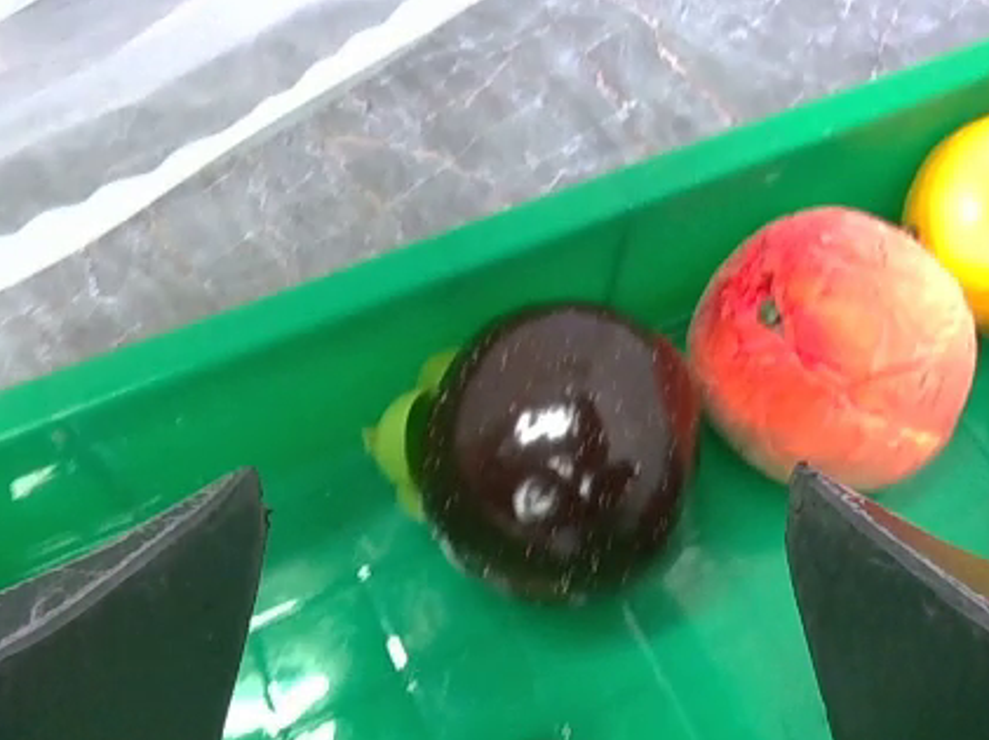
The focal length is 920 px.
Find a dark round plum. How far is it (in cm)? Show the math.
Location: (557, 442)
Edge pixels: (507, 587), (611, 310)
Span in the image = √((611 − 507)² + (587 − 310)²) = 296 px
Physical span ≈ 5.9 cm
Distance = focal length × physical span / span in the image = 920 × 5.9 / 296 = 18.3 cm
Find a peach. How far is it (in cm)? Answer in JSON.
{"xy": [830, 341], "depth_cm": 19.3}
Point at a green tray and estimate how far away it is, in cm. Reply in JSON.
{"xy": [386, 666], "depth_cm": 21.0}
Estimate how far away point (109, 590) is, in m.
0.097
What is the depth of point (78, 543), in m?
0.205
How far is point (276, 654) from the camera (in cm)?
20.9
